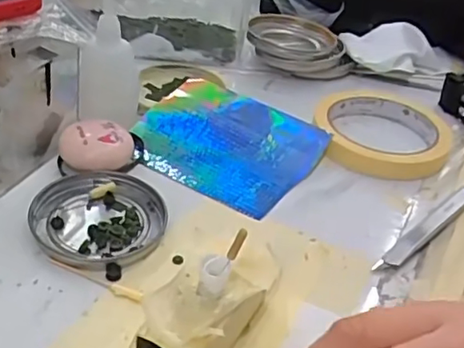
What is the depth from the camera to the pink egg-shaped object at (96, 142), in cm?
39.4
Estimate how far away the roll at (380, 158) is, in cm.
44.0
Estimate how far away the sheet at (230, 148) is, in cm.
41.9
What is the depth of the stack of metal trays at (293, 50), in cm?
52.4
